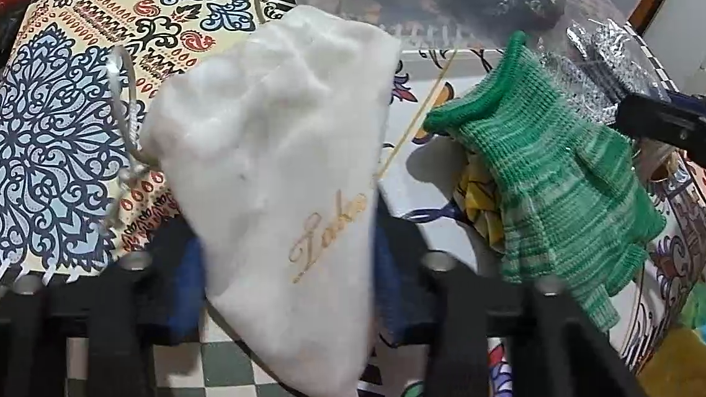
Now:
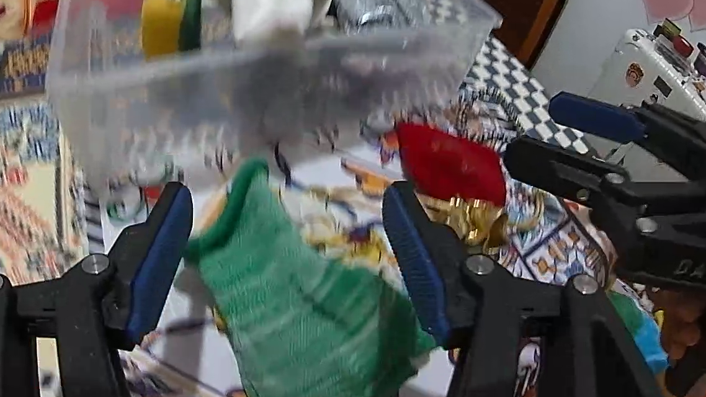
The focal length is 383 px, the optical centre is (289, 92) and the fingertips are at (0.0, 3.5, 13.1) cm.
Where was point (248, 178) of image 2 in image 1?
[517, 47]
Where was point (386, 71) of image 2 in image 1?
[575, 4]
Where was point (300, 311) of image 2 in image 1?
[578, 178]
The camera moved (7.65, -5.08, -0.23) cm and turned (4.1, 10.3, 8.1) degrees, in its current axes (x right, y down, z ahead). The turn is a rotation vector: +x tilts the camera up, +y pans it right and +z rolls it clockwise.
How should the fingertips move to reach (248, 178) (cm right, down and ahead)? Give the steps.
Same point in image 1: (517, 47)
Lens distortion: too large to triangulate
Depth ≈ 14.5 cm
Right of the camera = (x - centre x) · depth / focal length = (248 - 289) · 14.5 / 383 = -1.6 cm
Down from the camera = (y - centre y) · depth / focal length = (178 - 92) · 14.5 / 383 = 3.3 cm
From the fingertips = (right, down, depth) - fingertips = (-1.6, 3.3, 14.5) - (0.0, 3.5, 13.1) = (-1.6, -0.2, 1.4) cm
Between the fingers? maybe
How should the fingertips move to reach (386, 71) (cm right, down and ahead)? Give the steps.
Same point in image 1: (575, 4)
Lens distortion: too large to triangulate
Depth ≈ 20.8 cm
Right of the camera = (x - centre x) · depth / focal length = (386 - 289) · 20.8 / 383 = 5.3 cm
Down from the camera = (y - centre y) · depth / focal length = (71 - 92) · 20.8 / 383 = -1.1 cm
From the fingertips = (right, down, depth) - fingertips = (5.3, -1.1, 20.8) - (0.0, 3.5, 13.1) = (5.3, -4.6, 7.7) cm
Between the fingers? no
